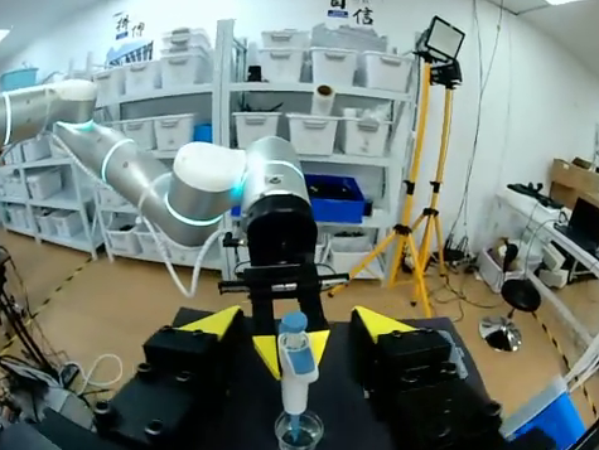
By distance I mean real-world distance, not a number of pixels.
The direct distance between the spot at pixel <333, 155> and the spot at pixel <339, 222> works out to 41.9 centimeters.
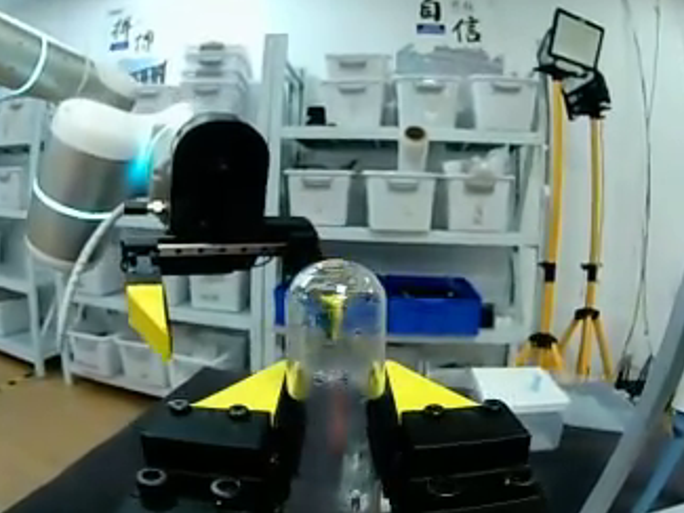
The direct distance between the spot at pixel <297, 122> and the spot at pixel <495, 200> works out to 106.6 centimeters.
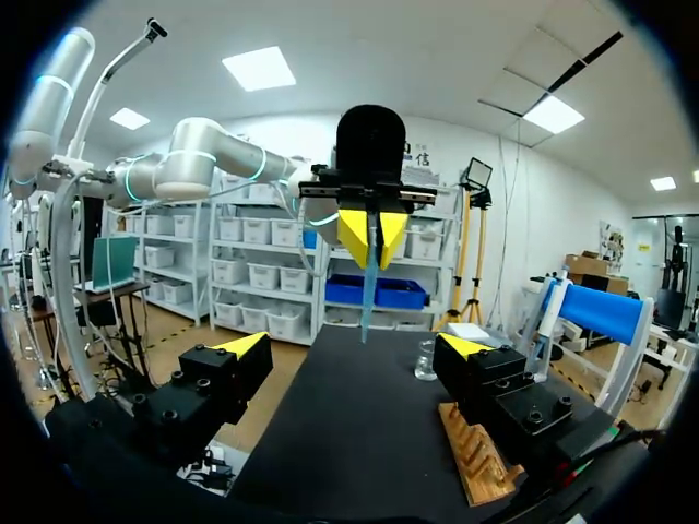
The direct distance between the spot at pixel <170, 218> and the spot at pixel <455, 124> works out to 382.2 centimeters.
